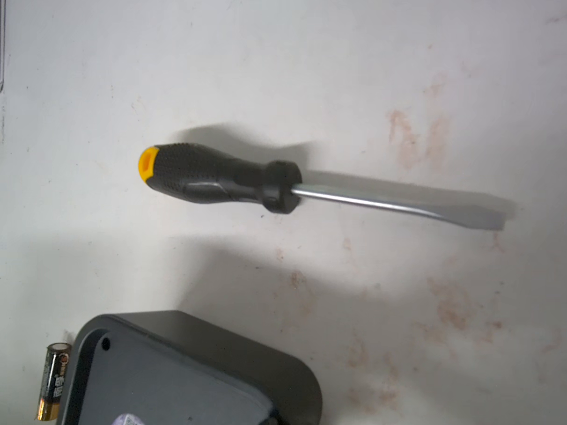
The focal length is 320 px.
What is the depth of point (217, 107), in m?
0.159
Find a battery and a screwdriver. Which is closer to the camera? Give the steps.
Battery: pixel (51, 382), depth ≈ 20.7 cm
Screwdriver: pixel (230, 178), depth ≈ 12.7 cm
Compare the depths: 12.7 < 20.7
Closer: screwdriver
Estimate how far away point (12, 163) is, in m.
0.269
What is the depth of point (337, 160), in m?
0.128
